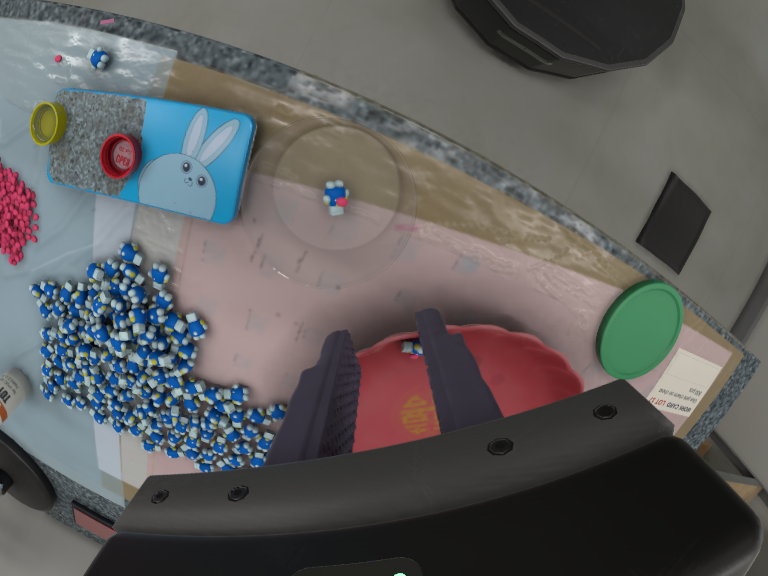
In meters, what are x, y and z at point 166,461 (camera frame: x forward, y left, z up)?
(0.330, 0.220, -0.176)

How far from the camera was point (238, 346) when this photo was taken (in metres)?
0.28

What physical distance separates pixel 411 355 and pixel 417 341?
0.035 ft

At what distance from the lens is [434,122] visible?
36.00 inches

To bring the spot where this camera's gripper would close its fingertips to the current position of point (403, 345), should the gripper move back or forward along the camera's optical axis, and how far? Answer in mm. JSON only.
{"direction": "forward", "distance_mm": 87}

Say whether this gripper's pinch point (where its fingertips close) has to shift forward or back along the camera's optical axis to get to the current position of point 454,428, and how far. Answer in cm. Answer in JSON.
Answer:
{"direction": "back", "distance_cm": 9.4}

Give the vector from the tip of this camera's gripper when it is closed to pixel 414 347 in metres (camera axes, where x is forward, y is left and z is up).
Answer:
(0.082, -0.019, -0.015)

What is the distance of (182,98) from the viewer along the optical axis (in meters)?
0.21

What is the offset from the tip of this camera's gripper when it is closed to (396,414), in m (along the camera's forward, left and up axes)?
(0.122, -0.008, -0.076)

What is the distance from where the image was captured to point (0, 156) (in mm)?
206

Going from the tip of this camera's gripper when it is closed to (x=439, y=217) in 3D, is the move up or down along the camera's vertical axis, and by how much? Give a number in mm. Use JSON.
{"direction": "up", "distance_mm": 72}

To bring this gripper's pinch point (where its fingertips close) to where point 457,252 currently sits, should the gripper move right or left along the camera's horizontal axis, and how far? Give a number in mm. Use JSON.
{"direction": "right", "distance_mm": 48}

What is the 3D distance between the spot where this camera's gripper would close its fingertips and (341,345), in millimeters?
29

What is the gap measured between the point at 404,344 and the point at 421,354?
0.046 ft

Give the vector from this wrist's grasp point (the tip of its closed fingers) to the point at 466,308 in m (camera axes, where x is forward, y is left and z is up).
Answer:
(0.092, -0.057, 0.011)

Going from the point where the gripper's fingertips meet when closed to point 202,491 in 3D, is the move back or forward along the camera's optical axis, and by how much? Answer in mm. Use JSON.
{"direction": "back", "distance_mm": 116}

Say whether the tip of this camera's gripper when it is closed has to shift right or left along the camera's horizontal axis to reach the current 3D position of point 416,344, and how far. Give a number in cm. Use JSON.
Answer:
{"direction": "right", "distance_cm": 2.1}

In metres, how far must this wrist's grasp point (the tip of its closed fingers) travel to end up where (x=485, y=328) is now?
0.08

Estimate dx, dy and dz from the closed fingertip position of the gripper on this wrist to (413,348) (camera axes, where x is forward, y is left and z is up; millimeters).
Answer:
(83, -19, -15)
